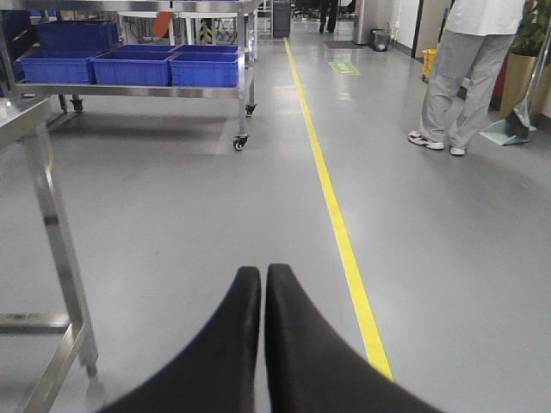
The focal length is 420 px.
Is the spot at pixel (236, 307) at a shallower depth than the wheeled steel trolley at (243, 103)? Return a boolean. true
Which is further into the scene, the spot at pixel (232, 162) or the bare steel frame leg at (54, 224)? spot at pixel (232, 162)
If I'm looking through this camera, how far away is the spot at pixel (171, 224) (metres)? Round it. Number only. 1.9
What distance is there between the bare steel frame leg at (54, 224) and the wheeled steel trolley at (243, 103) (metres)? Round it. Number only. 1.8
What distance is the spot at pixel (192, 273) from the camera at (metres)? Round it. Number only. 1.6
Which is closer to the camera if you compare the spot at pixel (157, 170) and the spot at pixel (508, 135)? spot at pixel (157, 170)
Can you estimate how far the spot at pixel (171, 224) is from the spot at pixel (74, 290) (metres)? Round it. Number only. 0.9
depth of the spot at pixel (74, 290)
Use metres. Round it. Number only. 1.1
